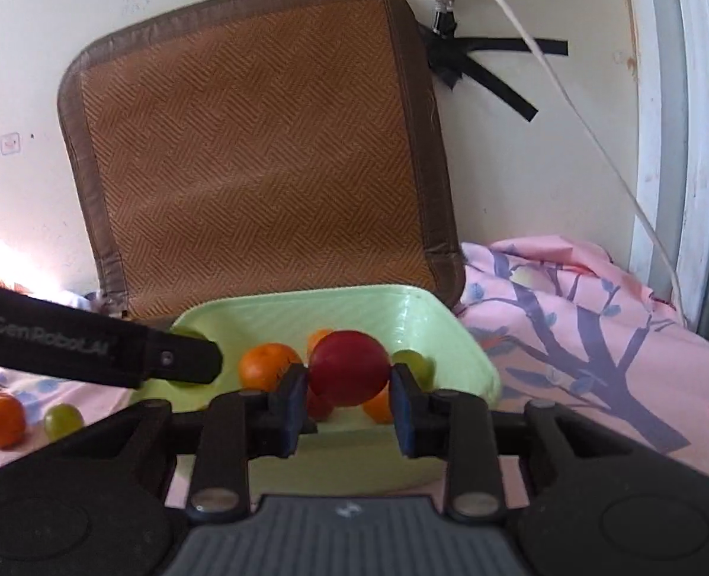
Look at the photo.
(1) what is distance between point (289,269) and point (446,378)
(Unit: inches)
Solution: Roughly 9.3 in in a straight line.
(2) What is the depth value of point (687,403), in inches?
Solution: Depth: 8.6 in.
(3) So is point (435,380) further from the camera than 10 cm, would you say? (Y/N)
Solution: Y
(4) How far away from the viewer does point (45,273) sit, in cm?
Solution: The depth is 45.1 cm.
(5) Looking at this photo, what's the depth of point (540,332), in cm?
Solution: About 34.3 cm from the camera.
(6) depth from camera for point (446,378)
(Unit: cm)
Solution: 24.5 cm from the camera.
